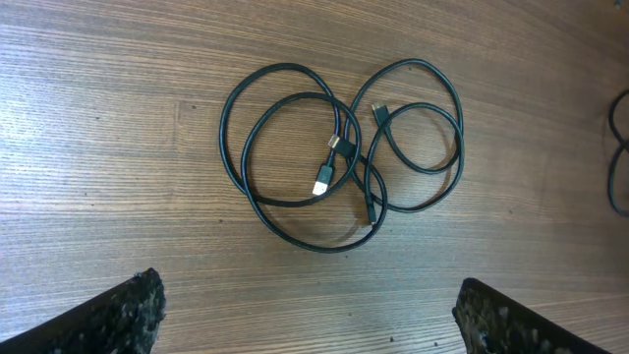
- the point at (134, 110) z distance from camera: 259mm
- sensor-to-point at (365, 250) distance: 347mm
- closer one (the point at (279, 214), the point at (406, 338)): the point at (279, 214)
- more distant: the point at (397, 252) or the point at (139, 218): the point at (397, 252)
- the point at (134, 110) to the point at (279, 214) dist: 154mm
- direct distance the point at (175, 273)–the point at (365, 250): 190mm
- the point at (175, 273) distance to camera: 278mm
